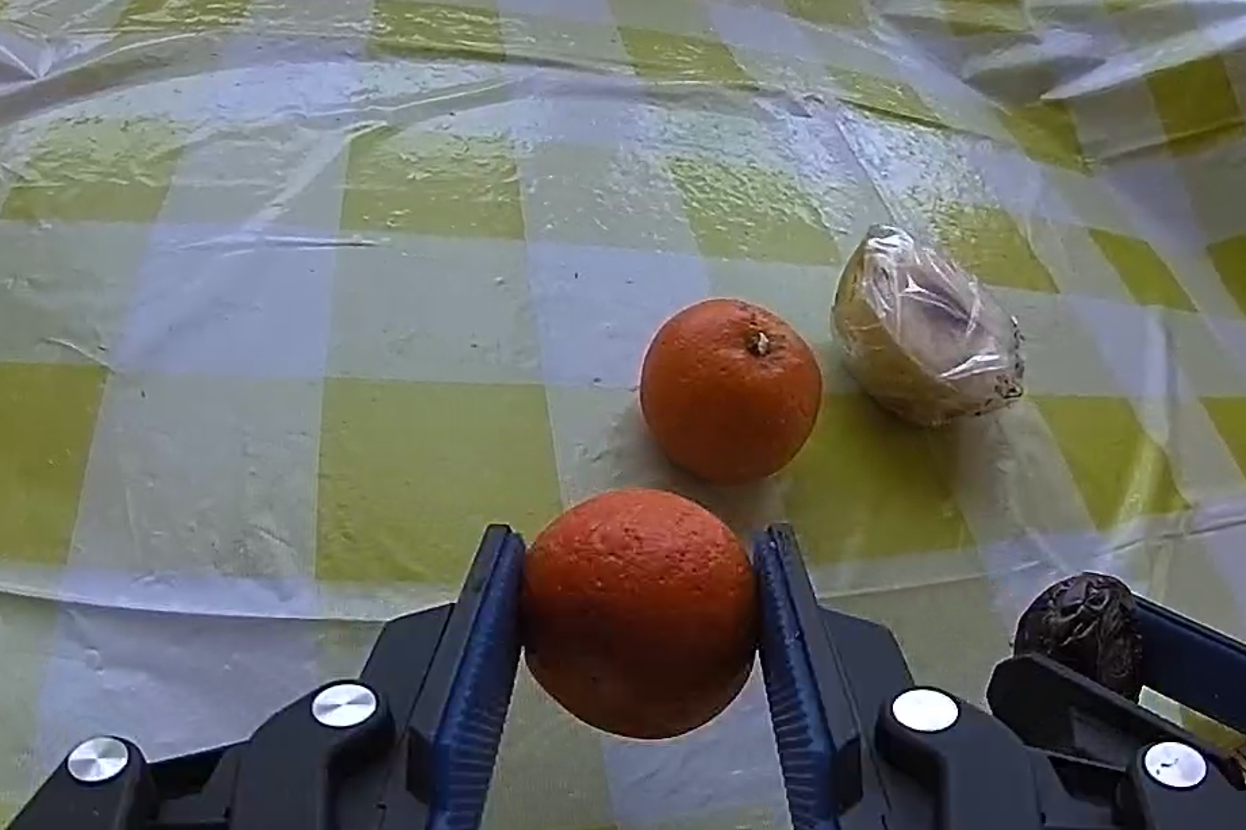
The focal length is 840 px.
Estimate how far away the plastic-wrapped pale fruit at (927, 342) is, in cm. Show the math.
Real size ≈ 6.0 cm
Edge pixels: (844, 268), (1001, 409)
Apparent size = √((1001 - 844)² + (409 - 268)²) = 211 px
Depth = focal length · real size / apparent size = 840 · 6.0 / 211 = 23.9 cm
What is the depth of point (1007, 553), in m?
0.22
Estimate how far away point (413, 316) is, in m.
0.22
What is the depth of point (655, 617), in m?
0.11
